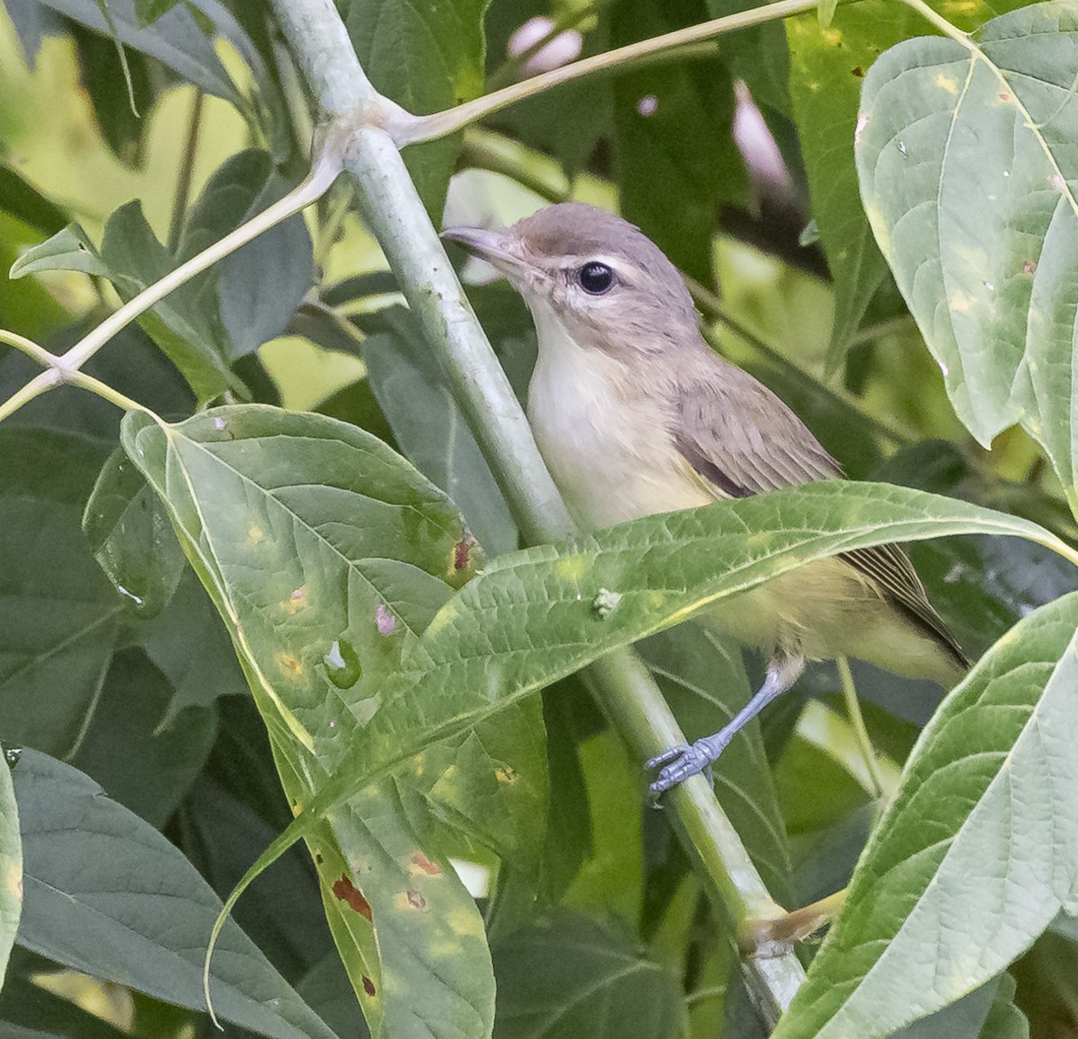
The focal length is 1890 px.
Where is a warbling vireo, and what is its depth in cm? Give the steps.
Pixel: (689, 448)
Edge pixels: (516, 224), (939, 682)
Apparent span = sqrt((939 - 516)**2 + (682 - 224)**2) = 623 px
Physical span ~ 8.6 cm
Distance = focal length * physical span / apparent span = 1890 * 8.6 / 623 = 26.1 cm
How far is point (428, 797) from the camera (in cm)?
18.5
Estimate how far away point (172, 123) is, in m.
0.347
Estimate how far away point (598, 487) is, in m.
0.246
